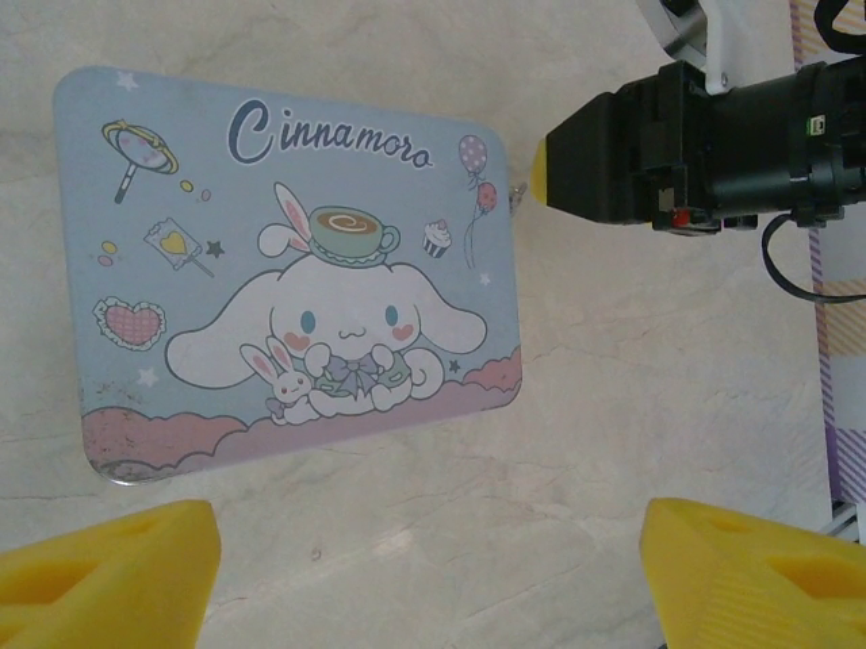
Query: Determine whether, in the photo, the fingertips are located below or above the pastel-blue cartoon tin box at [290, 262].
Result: Below.
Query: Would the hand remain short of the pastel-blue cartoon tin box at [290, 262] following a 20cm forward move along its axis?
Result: No.
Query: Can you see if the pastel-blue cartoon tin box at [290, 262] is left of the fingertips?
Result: Yes.
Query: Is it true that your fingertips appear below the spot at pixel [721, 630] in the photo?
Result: No.
